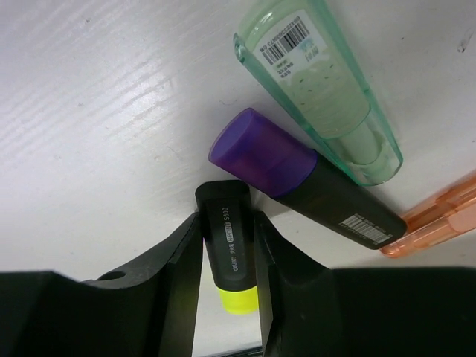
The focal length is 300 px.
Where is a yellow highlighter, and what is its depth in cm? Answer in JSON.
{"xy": [236, 297], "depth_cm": 15.0}
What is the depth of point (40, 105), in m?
0.104
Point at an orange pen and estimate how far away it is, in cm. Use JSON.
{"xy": [439, 216], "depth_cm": 13.6}
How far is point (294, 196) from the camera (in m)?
0.116
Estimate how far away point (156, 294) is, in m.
0.062
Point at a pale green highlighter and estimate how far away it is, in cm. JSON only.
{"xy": [327, 97], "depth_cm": 9.9}
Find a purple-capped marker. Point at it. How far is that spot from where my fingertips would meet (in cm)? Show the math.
Where the fingertips would meet: at (229, 218), depth ≈ 14.9 cm
Purple-capped marker: at (312, 190), depth ≈ 11.5 cm
Forward = object depth - fingertip depth = 11.5 - 14.9 = -3.4 cm
Right of the fingertips ≈ 3.4 cm
Down from the fingertips ≈ -1.6 cm
Straight-line distance = √(forward² + right² + down²) = √((-3.4)² + 3.4² + (-1.6)²) = 5.1 cm
